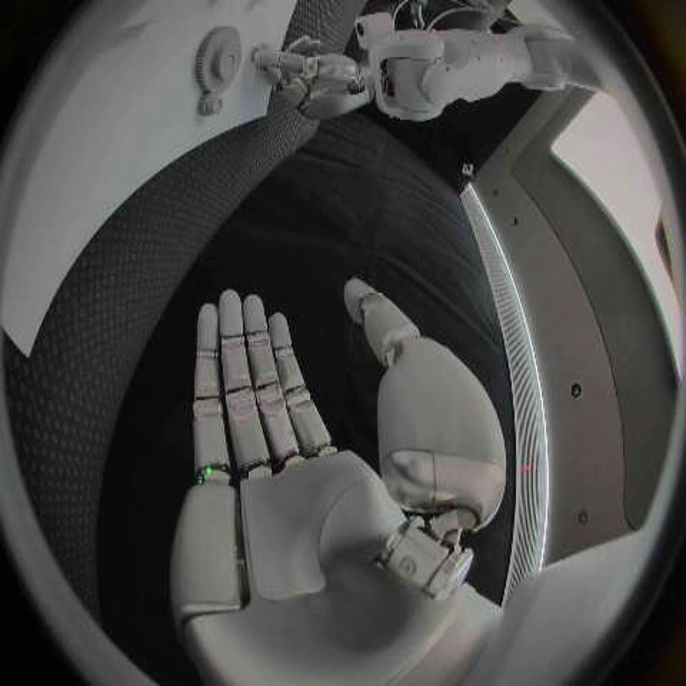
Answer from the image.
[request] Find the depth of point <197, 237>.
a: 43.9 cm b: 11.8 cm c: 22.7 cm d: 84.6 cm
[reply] c: 22.7 cm
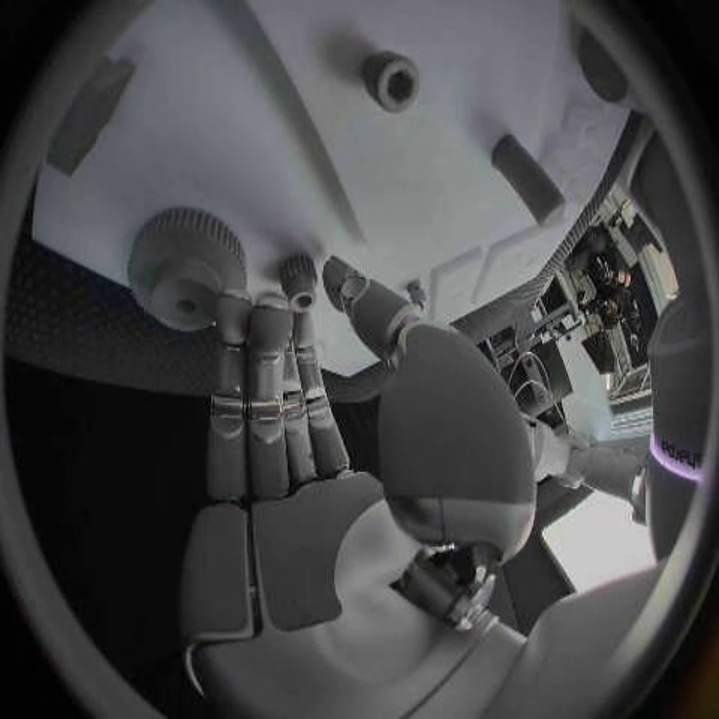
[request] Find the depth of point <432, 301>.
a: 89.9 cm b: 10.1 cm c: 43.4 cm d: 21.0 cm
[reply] d: 21.0 cm
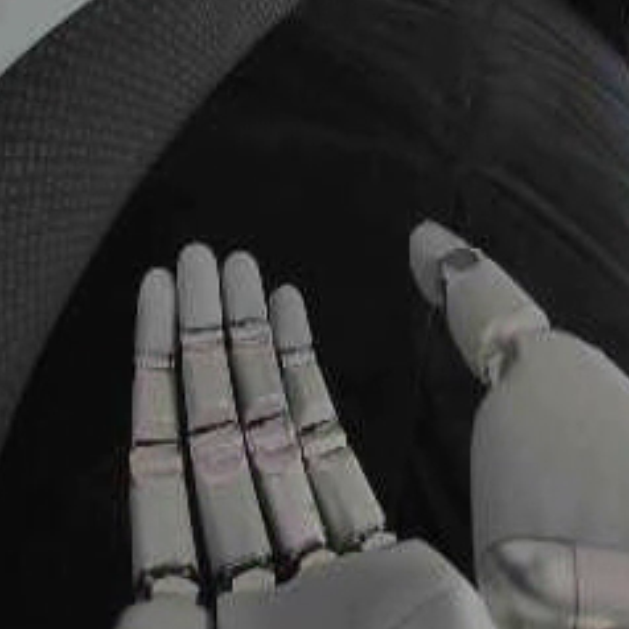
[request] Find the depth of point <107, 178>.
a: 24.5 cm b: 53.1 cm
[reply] a: 24.5 cm
